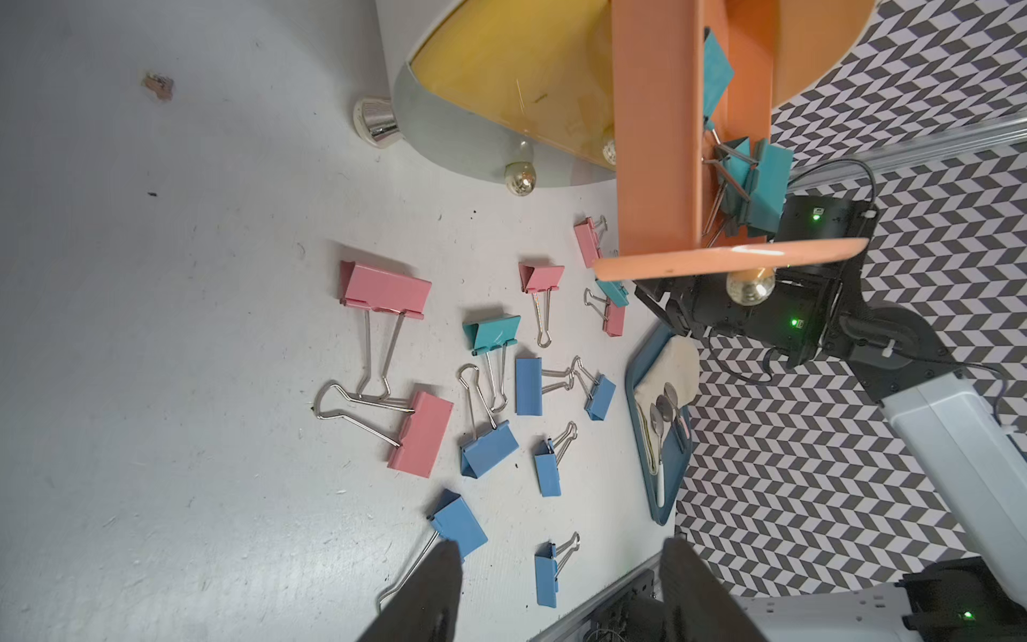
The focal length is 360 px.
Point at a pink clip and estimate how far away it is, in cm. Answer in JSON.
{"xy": [380, 290], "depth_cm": 23.0}
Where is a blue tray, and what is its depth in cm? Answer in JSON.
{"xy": [679, 444], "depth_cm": 73.8}
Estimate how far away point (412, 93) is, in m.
0.165
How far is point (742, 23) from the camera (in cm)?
24.0
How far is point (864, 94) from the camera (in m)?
0.583
